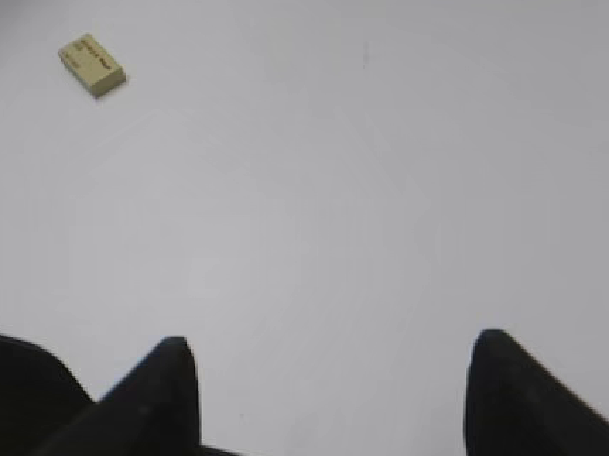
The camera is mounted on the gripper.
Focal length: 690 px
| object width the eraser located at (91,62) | 0.9 inches |
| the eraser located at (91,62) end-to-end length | 1.3 inches |
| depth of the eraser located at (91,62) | 14.9 inches |
